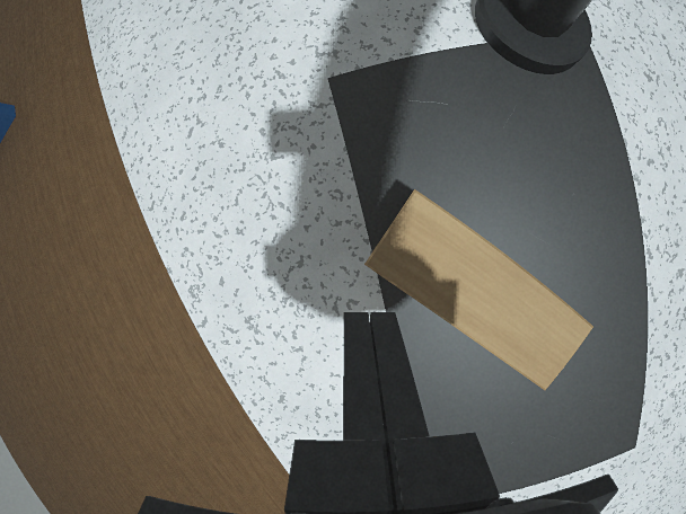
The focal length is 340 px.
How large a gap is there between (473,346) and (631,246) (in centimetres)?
14.6

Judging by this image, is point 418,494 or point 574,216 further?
point 574,216

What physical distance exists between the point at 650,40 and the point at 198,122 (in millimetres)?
397

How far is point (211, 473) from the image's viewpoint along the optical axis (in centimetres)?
136.1

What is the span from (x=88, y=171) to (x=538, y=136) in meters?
1.794

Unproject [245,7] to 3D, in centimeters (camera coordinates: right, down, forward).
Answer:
(-8.1, -21.1, 22.9)

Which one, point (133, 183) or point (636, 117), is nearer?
point (636, 117)

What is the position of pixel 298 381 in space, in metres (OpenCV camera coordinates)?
(-0.034, 0.096, 0.252)

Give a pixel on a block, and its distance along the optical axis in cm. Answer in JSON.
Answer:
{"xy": [478, 290], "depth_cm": 17.1}

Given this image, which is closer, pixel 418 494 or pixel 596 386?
pixel 418 494

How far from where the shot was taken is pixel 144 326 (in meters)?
1.326

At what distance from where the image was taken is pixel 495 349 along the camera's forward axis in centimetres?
17.2

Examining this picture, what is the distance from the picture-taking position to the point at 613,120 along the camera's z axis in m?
0.188

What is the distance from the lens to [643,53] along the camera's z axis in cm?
17.3

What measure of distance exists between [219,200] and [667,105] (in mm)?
379

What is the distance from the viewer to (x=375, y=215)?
0.228m

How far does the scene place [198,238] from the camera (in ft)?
0.837

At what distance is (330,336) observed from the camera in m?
0.244
